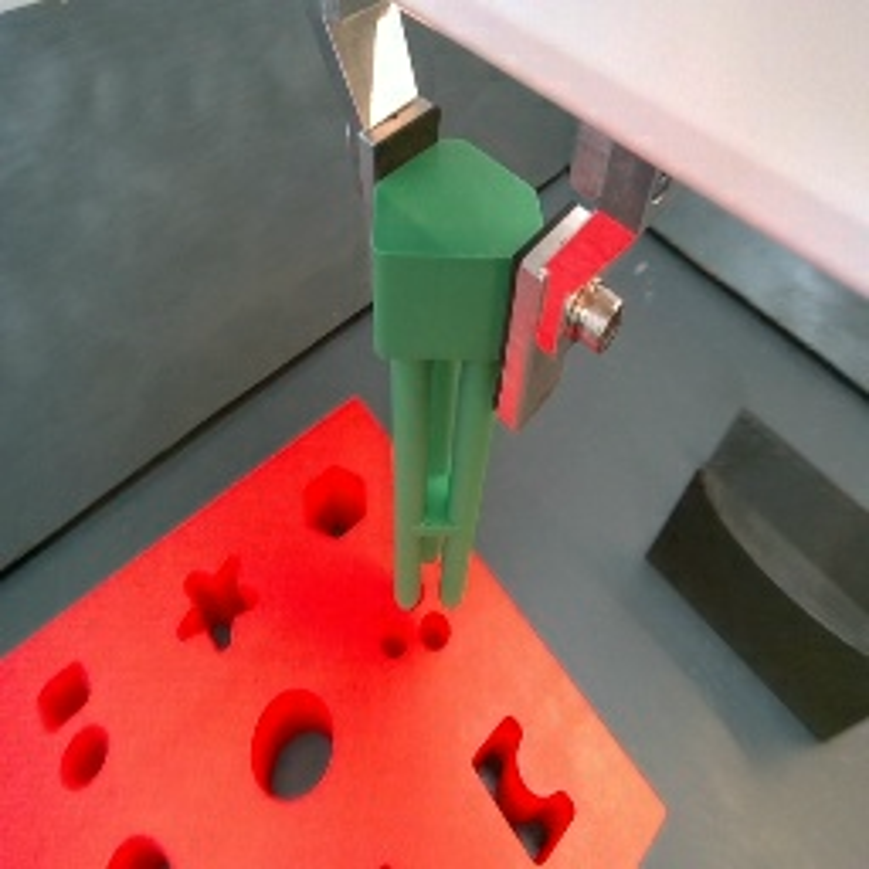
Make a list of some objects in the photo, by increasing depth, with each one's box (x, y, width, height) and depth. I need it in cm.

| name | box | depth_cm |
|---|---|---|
| red board with holes | [0, 401, 662, 468] | 24.2 |
| black curved block | [648, 414, 221, 323] | 34.6 |

